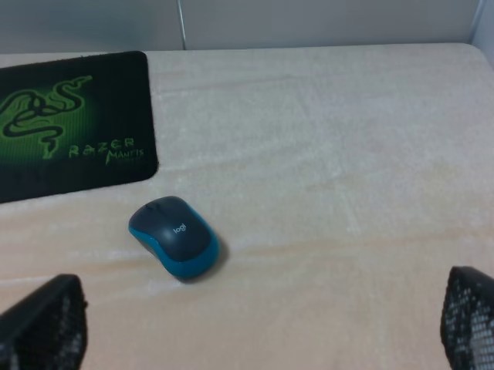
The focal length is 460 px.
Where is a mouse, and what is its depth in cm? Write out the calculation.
Position in the image: (167, 225)
Opposite edges: (155, 257), (199, 214)
Span in the image = sqrt((199 - 155)^2 + (257 - 214)^2) = 62 px
Actual span ≈ 5.3 cm
Depth = focal length * actual span / span in the image = 460 * 5.3 / 62 = 39.3 cm
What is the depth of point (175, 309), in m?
0.388
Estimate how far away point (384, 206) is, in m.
0.453
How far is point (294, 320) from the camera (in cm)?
37.6
